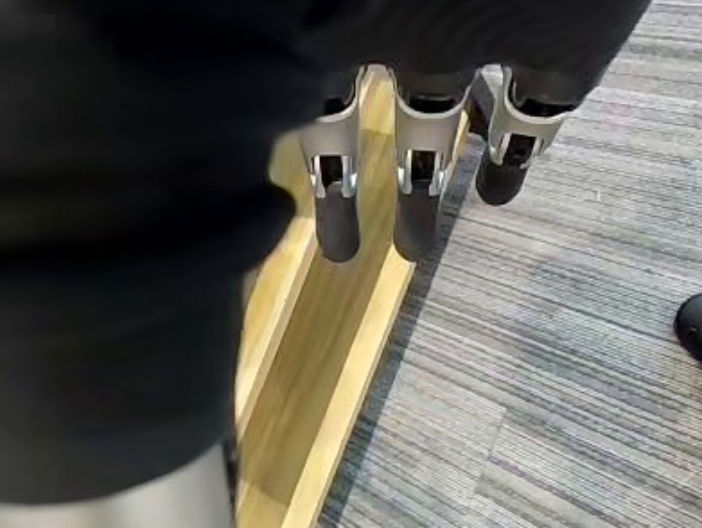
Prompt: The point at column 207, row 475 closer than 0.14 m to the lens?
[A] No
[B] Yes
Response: [B] Yes

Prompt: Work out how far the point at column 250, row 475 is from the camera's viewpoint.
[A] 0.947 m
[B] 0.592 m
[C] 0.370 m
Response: [B] 0.592 m

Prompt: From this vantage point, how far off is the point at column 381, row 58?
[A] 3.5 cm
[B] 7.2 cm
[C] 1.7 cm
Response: [B] 7.2 cm

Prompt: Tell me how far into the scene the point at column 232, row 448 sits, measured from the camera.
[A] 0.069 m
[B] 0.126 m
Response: [A] 0.069 m

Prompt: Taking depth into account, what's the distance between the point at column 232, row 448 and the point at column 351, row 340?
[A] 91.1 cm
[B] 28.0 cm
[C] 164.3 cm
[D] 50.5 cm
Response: [D] 50.5 cm

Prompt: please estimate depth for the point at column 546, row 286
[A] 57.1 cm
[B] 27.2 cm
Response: [A] 57.1 cm

